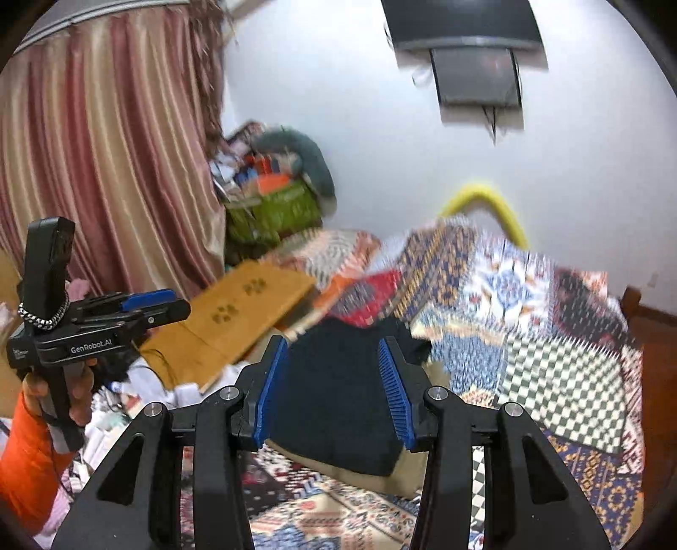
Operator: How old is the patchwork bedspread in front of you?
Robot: Can't tell from a photo.
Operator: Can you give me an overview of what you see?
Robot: I see a cluttered room with a patchwork cover spread out and a black cloth lying on it between my gripper's jaws. A striped curtain hangs on the left near a pile of belongings, and a dark screen is mounted on the pale wall. At the left edge, a hand with an orange sleeve holds another gripper device.
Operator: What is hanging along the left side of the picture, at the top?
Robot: A striped curtain.
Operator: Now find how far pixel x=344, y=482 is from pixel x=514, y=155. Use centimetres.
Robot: Around 136.0 centimeters
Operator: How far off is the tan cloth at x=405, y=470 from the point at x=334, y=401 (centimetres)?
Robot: Around 12.6 centimeters
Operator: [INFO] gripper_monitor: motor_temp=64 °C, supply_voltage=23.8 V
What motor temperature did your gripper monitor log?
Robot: The logged motor temperature was 64 °C.
